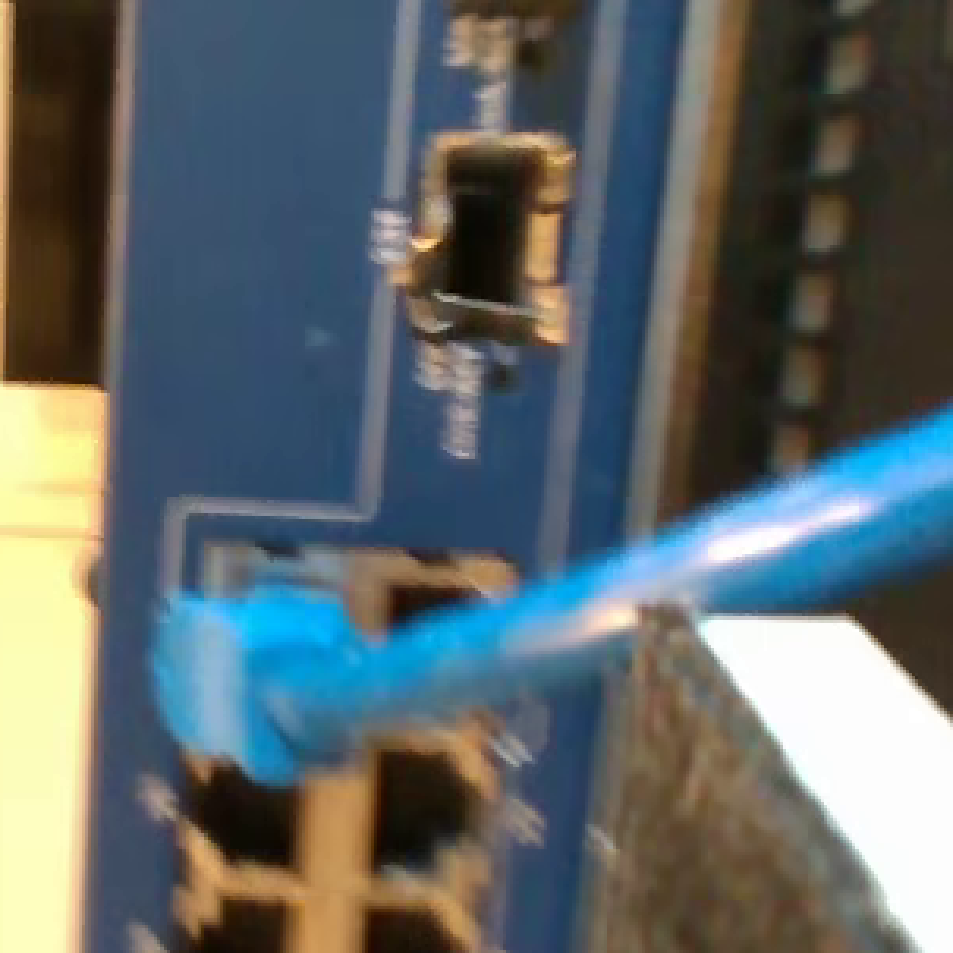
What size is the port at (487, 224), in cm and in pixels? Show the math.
True span ≈ 1.5 cm
Edges: (483, 337), (491, 135)
Span in the image = √((491 - 483)² + (337 - 135)²) = 202 px
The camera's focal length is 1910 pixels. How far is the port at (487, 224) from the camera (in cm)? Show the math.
Depth = focal length × true span / span in the image = 1910 × 1.5 / 202 = 14.2 cm
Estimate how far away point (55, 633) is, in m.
2.56
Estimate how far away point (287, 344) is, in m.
0.15
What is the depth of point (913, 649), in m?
0.15
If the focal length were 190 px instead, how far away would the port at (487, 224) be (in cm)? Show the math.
Depth = focal length × true span / span in the image = 190 × 1.5 / 202 = 1.4 cm
